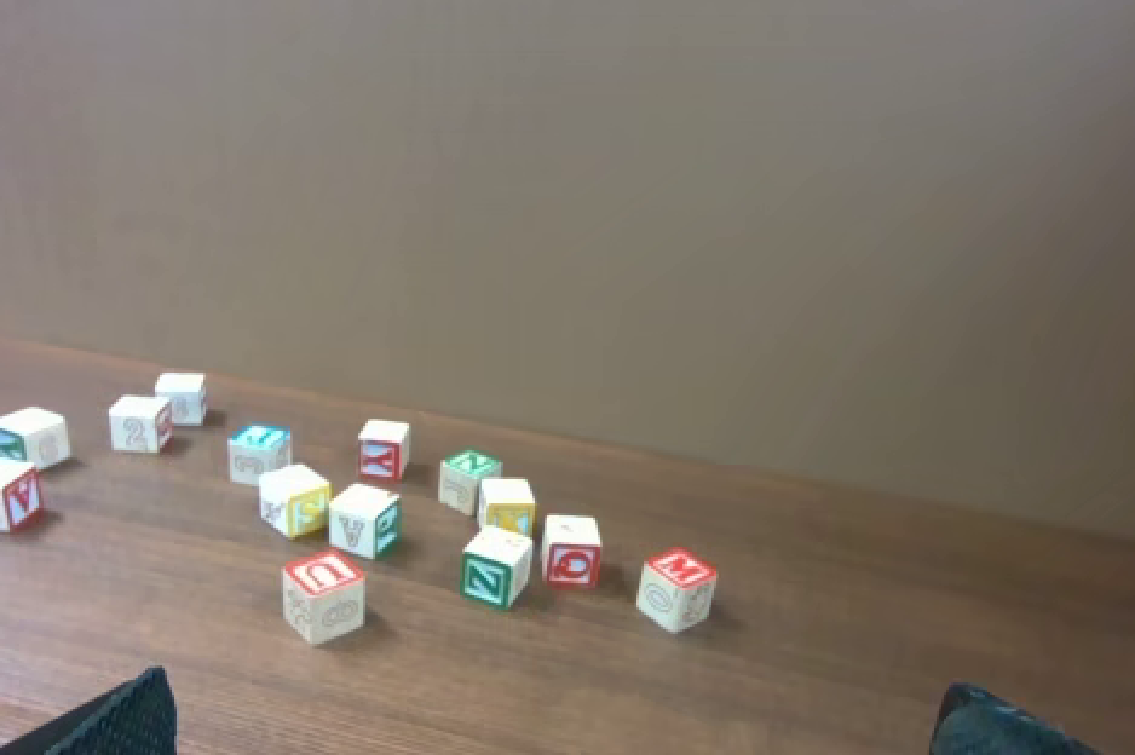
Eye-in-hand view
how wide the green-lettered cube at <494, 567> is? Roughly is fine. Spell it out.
Four centimetres.
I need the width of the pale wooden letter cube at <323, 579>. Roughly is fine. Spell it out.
Four centimetres.
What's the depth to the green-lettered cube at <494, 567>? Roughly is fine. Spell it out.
Forty-two centimetres.
